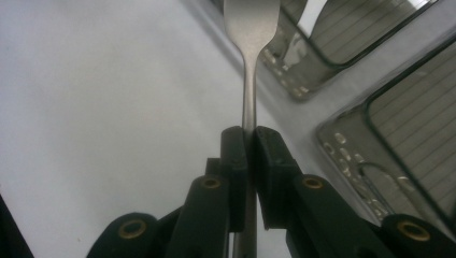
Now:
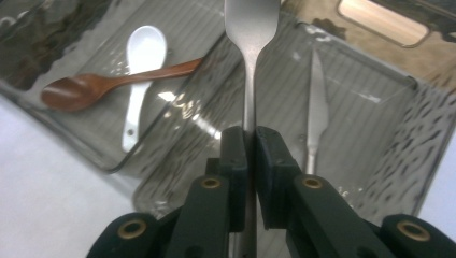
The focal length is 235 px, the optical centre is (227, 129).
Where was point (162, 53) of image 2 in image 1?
out of view
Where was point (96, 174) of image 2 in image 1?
[240, 77]
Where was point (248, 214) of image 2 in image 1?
on the gripper
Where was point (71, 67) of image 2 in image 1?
out of view
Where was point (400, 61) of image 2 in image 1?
out of view
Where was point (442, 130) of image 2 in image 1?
out of view
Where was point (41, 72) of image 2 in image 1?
out of view
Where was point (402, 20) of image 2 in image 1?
out of view
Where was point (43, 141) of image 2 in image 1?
[189, 22]
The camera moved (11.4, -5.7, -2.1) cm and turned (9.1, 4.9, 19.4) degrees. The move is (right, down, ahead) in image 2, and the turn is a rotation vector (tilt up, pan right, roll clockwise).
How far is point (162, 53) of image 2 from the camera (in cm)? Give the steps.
Same point in image 1: out of view, so can't triangulate
Estimated depth ≈ 24.9 cm
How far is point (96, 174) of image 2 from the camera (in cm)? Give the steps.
Same point in image 1: (240, 77)
Lens distortion: small
With the camera's turn undone = (240, 77) rotated by (-9.1, -4.9, -19.4) degrees = (209, 116)
Shift in x = 209 − 96 = 113 px
Pixels from centre = 209 − 227 = -18 px
Depth = (focal length × move right − pixels from centre × move ahead) / shift = (235 × 11.4 − (-18) × (-2.1)) / 113 = (2679 − 37.8) / 113 = 2641.2 / 113 = 23.4 cm
